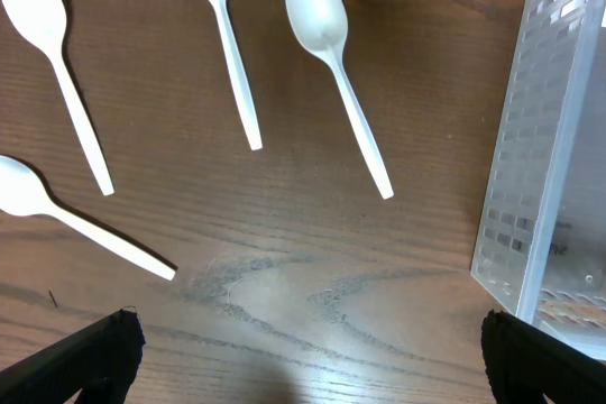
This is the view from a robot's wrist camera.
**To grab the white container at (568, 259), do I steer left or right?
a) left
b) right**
b

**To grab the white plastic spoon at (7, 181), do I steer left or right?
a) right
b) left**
b

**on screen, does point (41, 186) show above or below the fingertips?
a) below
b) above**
b

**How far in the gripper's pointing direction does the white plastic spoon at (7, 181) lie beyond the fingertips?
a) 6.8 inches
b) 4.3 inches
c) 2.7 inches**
a

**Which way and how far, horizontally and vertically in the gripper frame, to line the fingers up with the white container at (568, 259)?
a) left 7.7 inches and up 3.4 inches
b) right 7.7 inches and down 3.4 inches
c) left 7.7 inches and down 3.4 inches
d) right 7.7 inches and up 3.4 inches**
b

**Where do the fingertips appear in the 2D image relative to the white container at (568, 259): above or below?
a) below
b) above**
a

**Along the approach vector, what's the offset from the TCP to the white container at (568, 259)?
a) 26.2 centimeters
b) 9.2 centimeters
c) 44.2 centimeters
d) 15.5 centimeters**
d

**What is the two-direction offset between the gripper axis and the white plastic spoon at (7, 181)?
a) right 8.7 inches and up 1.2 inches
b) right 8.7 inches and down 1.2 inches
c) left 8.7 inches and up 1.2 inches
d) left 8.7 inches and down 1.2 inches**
d

